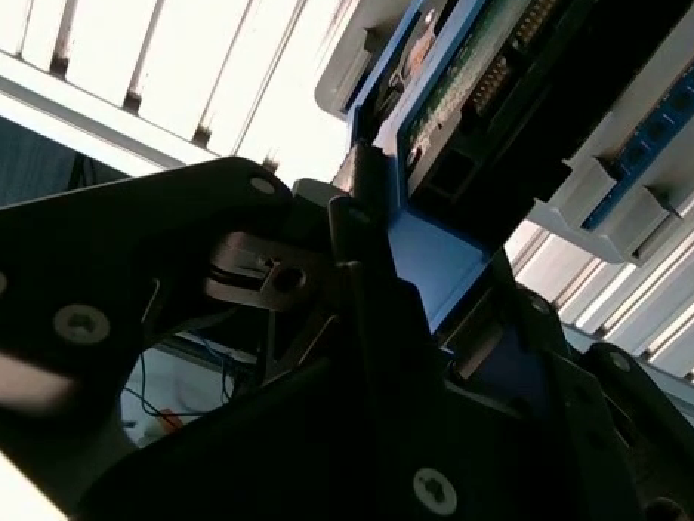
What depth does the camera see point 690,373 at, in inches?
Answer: ~15.5 inches
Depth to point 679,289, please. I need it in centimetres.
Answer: ~35.2 centimetres
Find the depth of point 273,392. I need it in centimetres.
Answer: ~7.6 centimetres
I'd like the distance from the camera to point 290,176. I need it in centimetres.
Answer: ~33.0 centimetres
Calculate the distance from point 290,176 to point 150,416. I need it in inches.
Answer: ~48.9 inches
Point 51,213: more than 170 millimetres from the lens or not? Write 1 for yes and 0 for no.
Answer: 0
